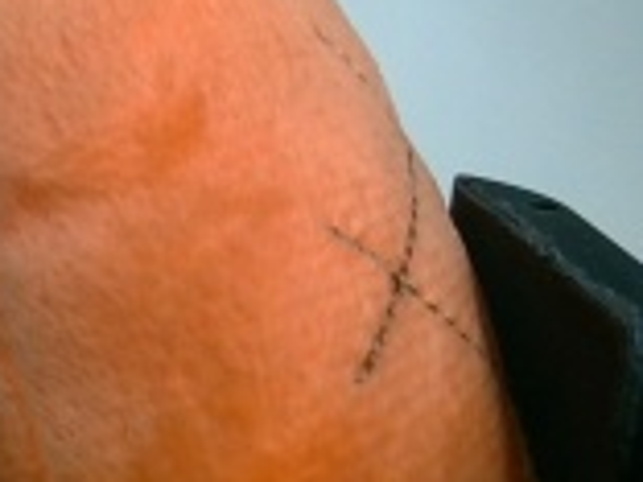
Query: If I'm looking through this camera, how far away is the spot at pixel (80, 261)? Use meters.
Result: It's about 0.069 m away.
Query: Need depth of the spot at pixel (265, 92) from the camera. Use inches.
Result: The spot at pixel (265, 92) sits about 2.9 in away.
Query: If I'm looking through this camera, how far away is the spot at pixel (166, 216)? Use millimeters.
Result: 69 mm, roughly.
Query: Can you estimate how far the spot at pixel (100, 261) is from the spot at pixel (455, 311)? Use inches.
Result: It comes to 1.3 in.
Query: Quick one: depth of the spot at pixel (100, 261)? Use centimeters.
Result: About 6.9 cm.
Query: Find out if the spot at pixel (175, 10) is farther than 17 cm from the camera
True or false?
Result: False.
